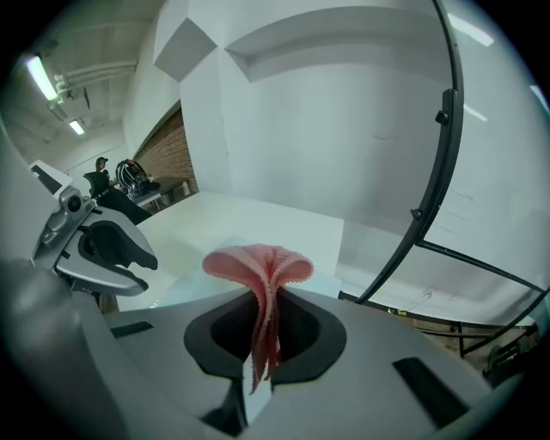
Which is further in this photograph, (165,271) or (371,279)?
(371,279)

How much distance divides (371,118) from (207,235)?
0.715 metres

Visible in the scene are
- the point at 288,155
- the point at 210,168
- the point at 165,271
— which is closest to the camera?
the point at 165,271

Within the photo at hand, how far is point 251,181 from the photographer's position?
68.7 centimetres

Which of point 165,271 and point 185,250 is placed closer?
point 165,271

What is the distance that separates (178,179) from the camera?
123.9 cm

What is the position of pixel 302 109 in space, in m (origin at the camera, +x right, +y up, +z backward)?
(0.116, 0.468, -0.441)

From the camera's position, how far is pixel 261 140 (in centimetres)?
60.7

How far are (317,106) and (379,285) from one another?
2.249ft

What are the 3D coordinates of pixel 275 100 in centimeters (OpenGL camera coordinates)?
(0.5, 54.9, -46.4)

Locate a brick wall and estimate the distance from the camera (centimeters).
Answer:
(168,141), 113.0 centimeters

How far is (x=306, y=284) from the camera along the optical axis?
7.60 inches

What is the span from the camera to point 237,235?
0.388 meters

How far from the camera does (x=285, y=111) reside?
0.476m

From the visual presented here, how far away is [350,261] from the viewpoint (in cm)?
70.6

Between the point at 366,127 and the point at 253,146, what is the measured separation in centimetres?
52.2

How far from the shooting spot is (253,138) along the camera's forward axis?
1.970ft

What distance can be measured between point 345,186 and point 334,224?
9.04 inches
